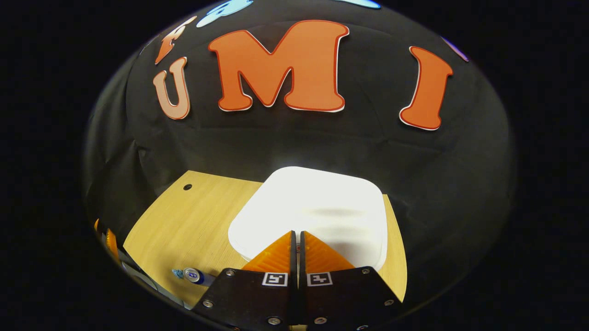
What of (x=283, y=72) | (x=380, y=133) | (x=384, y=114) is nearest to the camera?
(x=283, y=72)

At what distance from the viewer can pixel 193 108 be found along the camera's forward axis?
37.1 cm

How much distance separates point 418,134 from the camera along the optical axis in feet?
0.983

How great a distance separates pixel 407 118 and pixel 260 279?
0.435m

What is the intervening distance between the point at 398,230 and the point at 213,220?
66.6 cm

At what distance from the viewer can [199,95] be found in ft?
1.081

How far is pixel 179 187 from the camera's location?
59.6 cm

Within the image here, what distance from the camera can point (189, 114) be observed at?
0.395 m

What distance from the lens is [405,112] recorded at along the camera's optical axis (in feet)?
0.879

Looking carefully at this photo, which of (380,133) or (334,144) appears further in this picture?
(334,144)

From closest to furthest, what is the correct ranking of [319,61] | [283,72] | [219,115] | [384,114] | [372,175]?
[319,61] < [283,72] < [384,114] < [219,115] < [372,175]

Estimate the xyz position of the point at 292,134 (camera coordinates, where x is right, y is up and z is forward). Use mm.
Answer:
(-10, 114, 401)

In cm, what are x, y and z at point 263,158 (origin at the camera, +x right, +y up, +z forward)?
(-11.3, 4.7, 51.0)

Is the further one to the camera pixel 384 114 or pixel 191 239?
pixel 191 239

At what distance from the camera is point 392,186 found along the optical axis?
484 mm

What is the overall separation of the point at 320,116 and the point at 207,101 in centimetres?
34.4

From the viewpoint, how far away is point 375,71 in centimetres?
21.5

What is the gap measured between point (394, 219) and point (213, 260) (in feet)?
2.082

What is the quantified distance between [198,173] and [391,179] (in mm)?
935

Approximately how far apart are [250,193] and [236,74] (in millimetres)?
500

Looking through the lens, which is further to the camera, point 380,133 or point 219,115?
point 219,115

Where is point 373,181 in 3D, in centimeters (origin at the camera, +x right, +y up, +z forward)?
(28.2, -4.6, 48.7)

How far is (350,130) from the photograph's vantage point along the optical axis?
1.162ft
